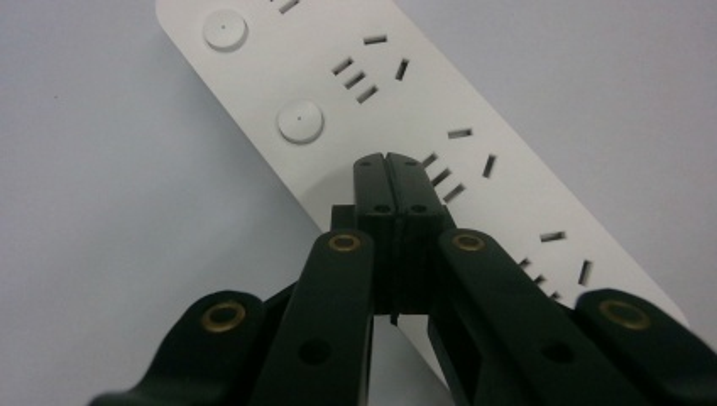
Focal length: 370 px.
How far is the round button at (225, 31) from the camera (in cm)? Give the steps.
True size ≈ 1.5 cm
Opposite edges: (203, 31), (247, 31)
Size in pixels = 247 - 203 = 44 px
Depth = focal length * true size / size in pixels = 370 * 1.5 / 44 = 12.6 cm
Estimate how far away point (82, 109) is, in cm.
15.3
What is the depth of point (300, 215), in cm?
14.4
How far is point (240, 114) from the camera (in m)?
0.119
